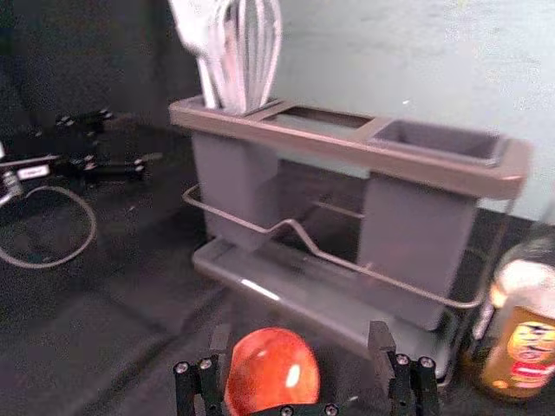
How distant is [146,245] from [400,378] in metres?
0.314

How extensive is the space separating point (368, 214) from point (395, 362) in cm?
9.7

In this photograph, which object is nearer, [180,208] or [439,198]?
[439,198]

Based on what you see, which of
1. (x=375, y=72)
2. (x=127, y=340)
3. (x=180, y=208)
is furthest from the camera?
(x=375, y=72)

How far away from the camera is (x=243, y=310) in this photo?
0.294 metres

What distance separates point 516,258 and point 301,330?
15.7 centimetres

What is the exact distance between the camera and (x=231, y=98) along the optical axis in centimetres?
25.4

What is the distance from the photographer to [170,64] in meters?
0.823

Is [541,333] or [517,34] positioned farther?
[517,34]

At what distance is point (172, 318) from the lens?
0.945 feet

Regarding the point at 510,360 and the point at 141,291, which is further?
the point at 141,291

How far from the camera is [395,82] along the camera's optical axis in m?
0.720

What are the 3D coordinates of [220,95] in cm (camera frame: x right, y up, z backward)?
(-4.2, 8.6, -25.9)

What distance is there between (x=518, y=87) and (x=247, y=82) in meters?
0.599

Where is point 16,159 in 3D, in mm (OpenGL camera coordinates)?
(-225, 42, -292)

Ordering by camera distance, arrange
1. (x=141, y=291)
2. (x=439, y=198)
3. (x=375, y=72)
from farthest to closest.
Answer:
(x=375, y=72), (x=141, y=291), (x=439, y=198)

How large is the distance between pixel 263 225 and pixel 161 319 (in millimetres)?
117

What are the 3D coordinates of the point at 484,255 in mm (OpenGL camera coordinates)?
(224, -50, -366)

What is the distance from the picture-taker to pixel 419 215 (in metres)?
0.189

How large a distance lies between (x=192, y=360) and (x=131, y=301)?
9.1 centimetres

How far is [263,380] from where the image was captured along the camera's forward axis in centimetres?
21.6

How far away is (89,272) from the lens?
1.109 feet

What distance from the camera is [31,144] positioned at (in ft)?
1.005
